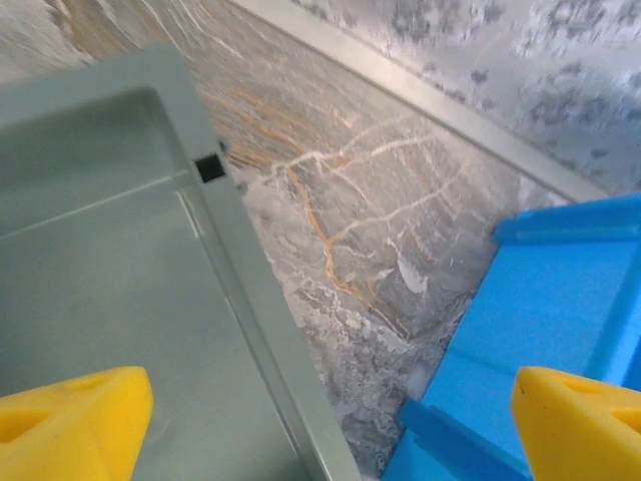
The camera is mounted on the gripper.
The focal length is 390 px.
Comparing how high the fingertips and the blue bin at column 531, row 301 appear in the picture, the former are lower.
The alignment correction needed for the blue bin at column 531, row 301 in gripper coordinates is 11.3 cm right and 5.3 cm down.
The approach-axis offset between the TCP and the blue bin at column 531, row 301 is 11.6 cm.
